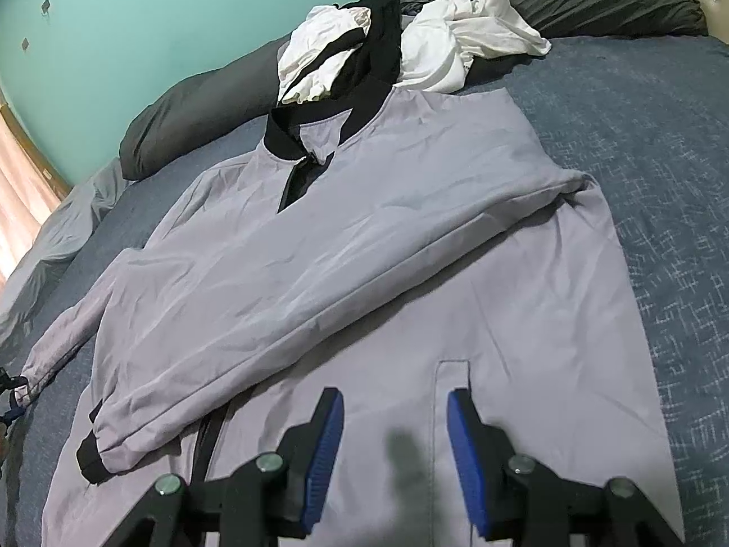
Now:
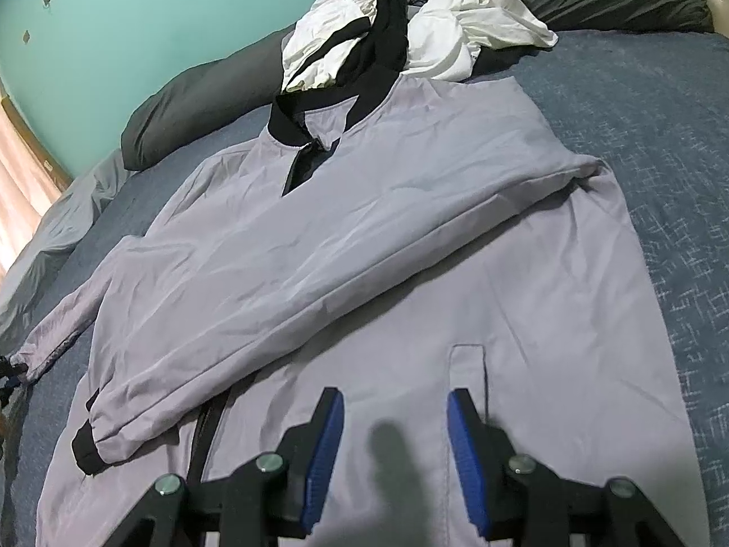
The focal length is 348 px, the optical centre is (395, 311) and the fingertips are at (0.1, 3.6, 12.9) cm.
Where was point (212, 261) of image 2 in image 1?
[211, 275]
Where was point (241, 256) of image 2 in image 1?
[239, 271]
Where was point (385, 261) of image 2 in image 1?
[376, 280]
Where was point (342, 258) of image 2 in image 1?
[334, 275]
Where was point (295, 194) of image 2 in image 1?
[291, 210]
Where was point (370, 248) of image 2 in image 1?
[362, 266]
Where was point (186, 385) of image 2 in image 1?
[188, 398]
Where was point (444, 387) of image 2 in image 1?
[430, 400]
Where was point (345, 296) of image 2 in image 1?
[337, 315]
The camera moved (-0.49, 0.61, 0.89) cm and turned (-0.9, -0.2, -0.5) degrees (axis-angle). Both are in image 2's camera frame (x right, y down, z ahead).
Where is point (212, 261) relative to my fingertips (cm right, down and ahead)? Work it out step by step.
Match in image 1: (211, 275)
Lens distortion: too large to triangulate
Estimated depth ≈ 25.2 cm
Right of the camera ≈ -14.8 cm
Down from the camera ≈ -4.0 cm
From the fingertips = (right, down, depth) - fingertips = (-14.8, -4.0, 25.2) - (0.1, 3.6, 12.9) = (-14.9, -7.6, 12.3) cm
Between the fingers? no
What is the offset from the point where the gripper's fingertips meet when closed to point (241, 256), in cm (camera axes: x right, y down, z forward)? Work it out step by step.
Match in image 1: (239, 271)
Lens distortion: small
With the camera's turn undone = (239, 271) rotated by (0.9, 0.2, 0.5) degrees = (241, 264)
Shift in y = 264 - 256 = 8 px, too small to triangulate
Estimated depth ≈ 24.7 cm
Right of the camera ≈ -11.9 cm
Down from the camera ≈ -4.2 cm
From the fingertips = (right, down, depth) - fingertips = (-11.9, -4.2, 24.7) - (0.1, 3.6, 12.9) = (-12.0, -7.8, 11.8) cm
Between the fingers? no
